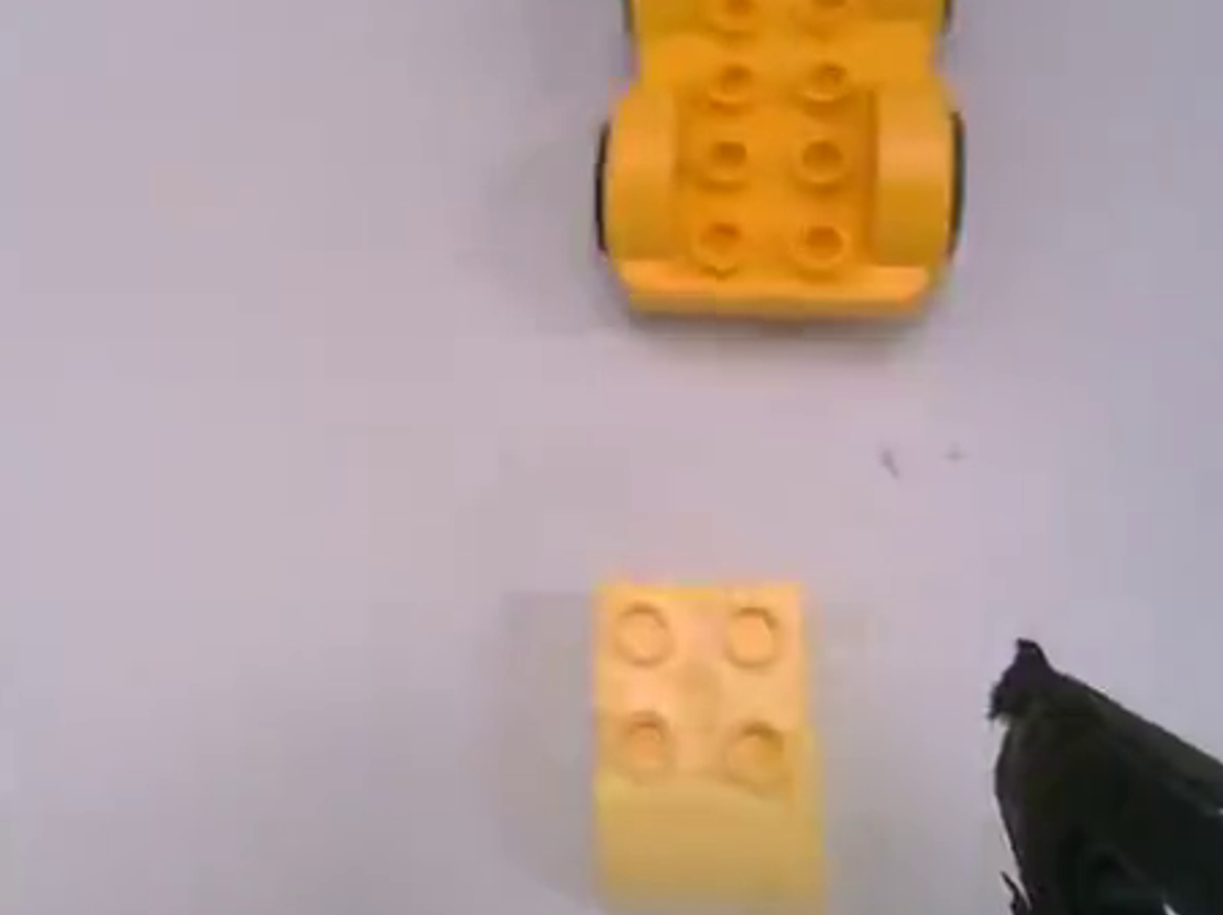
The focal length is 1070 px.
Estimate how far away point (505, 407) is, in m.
0.204
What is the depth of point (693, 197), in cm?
18.7
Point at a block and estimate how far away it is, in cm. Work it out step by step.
Position in the image: (706, 750)
Endpoints: (708, 584), (708, 905)
Size in pixels = 905 − 584 = 321 px
Physical size ≈ 4.8 cm
Distance from the camera = focal length × physical size / size in pixels = 1070 × 4.8 / 321 = 16.0 cm
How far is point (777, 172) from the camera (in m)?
0.185
